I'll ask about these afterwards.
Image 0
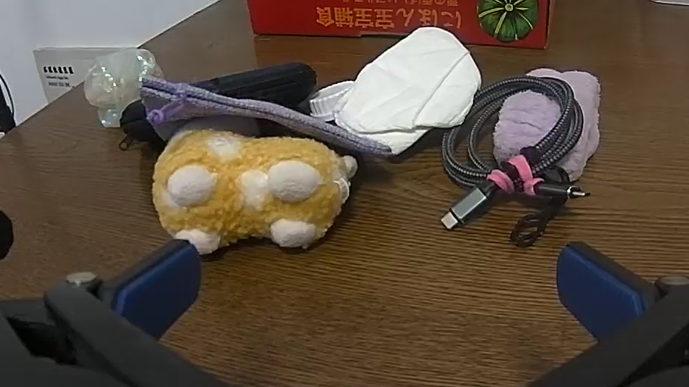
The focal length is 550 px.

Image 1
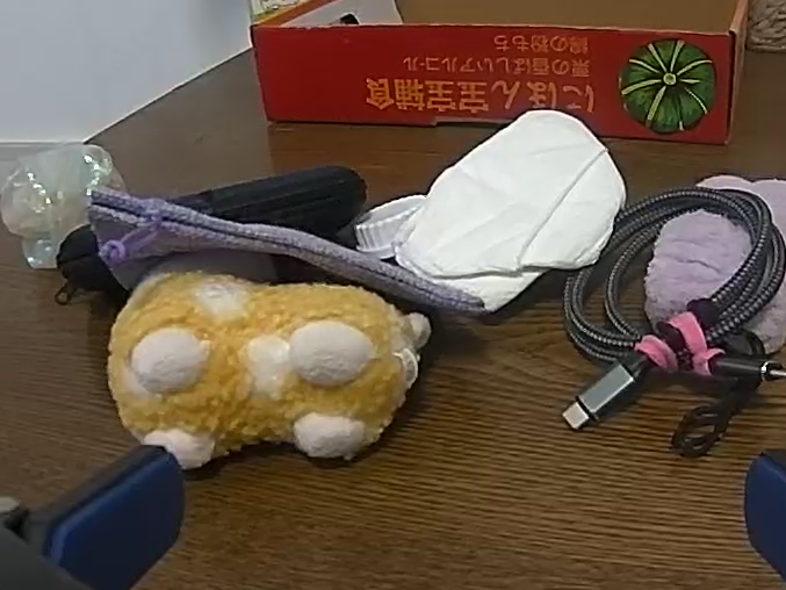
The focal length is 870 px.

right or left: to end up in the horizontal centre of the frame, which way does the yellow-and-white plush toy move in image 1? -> Right.
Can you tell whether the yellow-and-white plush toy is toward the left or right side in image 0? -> Left.
